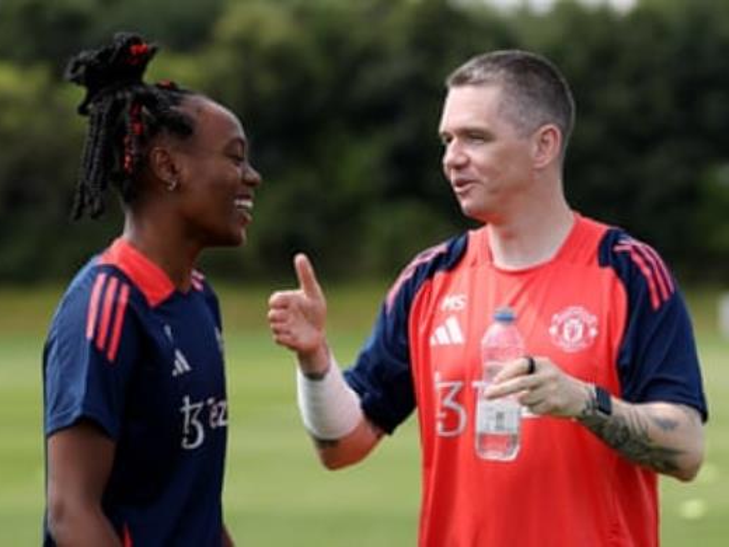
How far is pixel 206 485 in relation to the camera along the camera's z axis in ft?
31.5

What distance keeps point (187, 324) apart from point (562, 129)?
1511 millimetres

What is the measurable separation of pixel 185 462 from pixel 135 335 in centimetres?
39

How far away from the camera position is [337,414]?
1102cm

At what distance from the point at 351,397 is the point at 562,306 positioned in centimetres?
97

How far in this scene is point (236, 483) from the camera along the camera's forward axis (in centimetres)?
3071

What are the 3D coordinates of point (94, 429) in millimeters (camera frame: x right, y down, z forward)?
(-625, 362, 8909)

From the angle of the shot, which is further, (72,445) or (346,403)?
(346,403)

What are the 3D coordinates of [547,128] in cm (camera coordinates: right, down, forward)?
(50, -40, 1053)

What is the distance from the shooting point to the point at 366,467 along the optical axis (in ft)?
109

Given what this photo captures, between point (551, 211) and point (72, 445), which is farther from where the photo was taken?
point (551, 211)

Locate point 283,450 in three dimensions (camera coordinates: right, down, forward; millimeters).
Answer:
(-758, 1667, 36183)

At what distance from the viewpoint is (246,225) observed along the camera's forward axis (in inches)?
394

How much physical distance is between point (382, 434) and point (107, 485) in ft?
7.35

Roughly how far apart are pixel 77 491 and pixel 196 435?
2.28ft

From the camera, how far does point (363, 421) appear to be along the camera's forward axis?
11250 millimetres

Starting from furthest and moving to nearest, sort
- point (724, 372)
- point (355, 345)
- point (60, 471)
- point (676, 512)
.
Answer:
point (355, 345) → point (724, 372) → point (676, 512) → point (60, 471)

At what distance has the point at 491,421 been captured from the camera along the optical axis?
1030 centimetres

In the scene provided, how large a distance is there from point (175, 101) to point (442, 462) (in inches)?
59.4

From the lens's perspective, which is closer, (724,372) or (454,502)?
(454,502)

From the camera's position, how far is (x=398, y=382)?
1131 cm

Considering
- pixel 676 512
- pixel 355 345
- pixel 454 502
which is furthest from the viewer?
pixel 355 345

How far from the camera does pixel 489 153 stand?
1041cm
